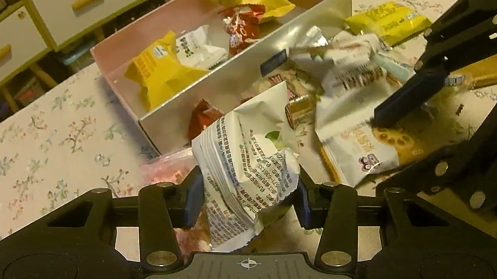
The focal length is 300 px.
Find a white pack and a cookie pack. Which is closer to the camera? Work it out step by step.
White pack: pixel (249, 164), depth ≈ 13.7 cm
Cookie pack: pixel (364, 148), depth ≈ 18.3 cm
Compare the depths: 13.7 < 18.3
Answer: white pack
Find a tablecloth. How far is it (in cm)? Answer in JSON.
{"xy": [50, 144], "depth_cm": 29.6}
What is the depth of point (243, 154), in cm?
13.8
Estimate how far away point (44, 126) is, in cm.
32.5
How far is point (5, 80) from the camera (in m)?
0.825
